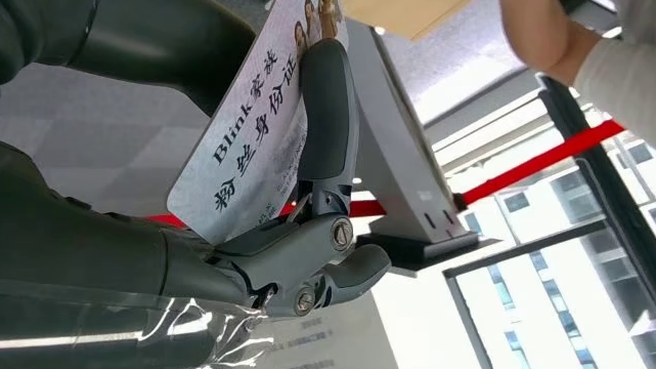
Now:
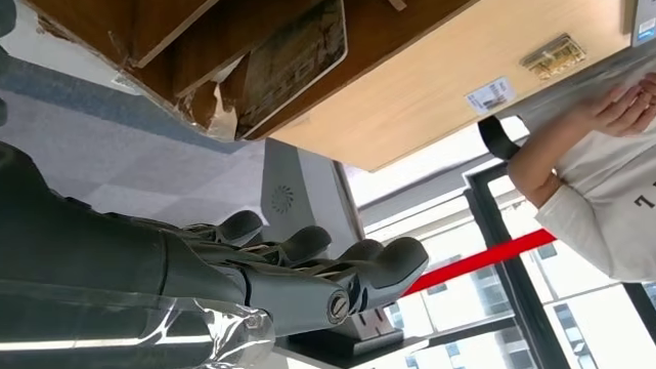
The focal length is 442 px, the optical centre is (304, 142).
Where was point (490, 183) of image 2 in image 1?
[567, 84]
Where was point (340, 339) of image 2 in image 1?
[408, 243]
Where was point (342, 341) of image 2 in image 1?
[411, 245]
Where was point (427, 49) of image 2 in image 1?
out of view
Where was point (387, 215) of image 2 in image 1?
[456, 131]
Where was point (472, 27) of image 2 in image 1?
out of view
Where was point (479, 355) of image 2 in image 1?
[567, 262]
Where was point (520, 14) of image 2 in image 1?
out of view
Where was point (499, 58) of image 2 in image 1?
out of view
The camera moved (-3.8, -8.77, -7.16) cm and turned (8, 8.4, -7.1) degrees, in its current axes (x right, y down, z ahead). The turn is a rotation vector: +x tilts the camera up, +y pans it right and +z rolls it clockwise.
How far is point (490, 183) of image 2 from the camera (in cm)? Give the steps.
Match in image 1: (567, 84)
Lens distortion: small
With the camera's turn undone = (567, 84) rotated by (-8, -8.4, 7.1) degrees = (486, 175)
Disparity in y = 175 - 183 = -8 px, too small to triangulate
Depth by eye ≈ 365.3 cm
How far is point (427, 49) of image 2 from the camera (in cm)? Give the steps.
Match in image 1: out of view, so can't triangulate
Depth by eye ≈ 44.2 cm
